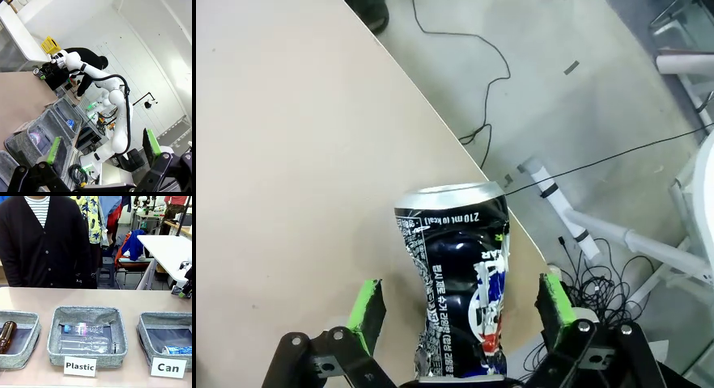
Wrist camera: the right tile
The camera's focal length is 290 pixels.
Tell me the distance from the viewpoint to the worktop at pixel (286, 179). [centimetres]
15.9 cm.
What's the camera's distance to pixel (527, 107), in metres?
1.073 m.
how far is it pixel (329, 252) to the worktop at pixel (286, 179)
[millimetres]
53 mm.
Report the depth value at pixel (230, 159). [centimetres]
15.6 cm.
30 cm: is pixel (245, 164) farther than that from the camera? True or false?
False.
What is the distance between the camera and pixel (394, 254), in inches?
6.5 in.
